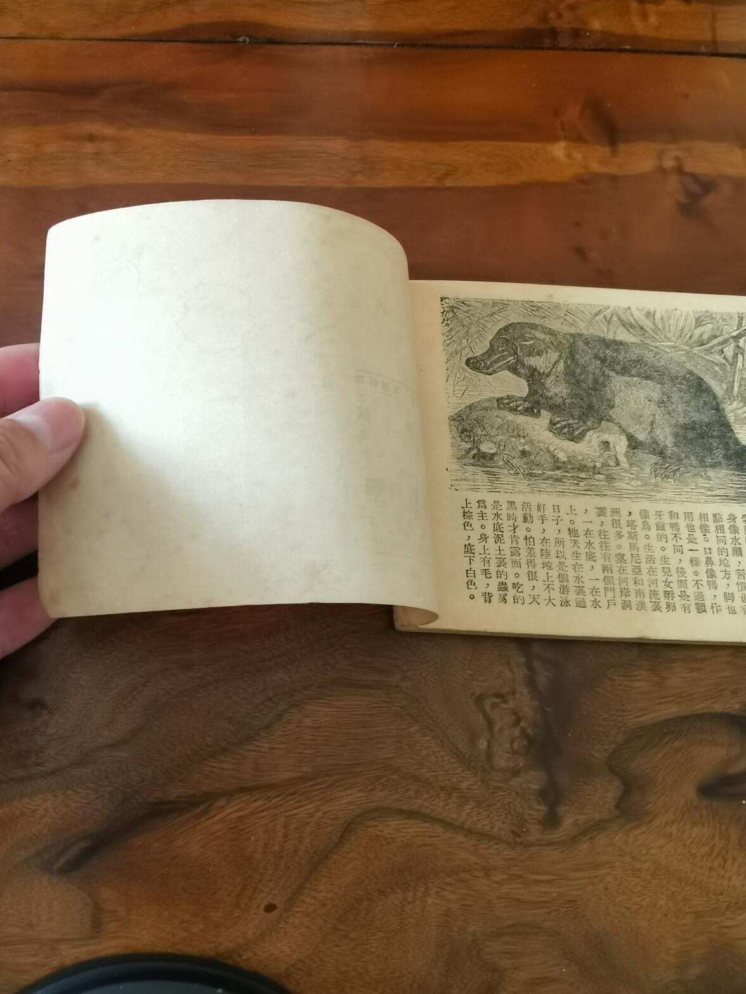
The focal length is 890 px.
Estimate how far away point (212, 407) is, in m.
0.231
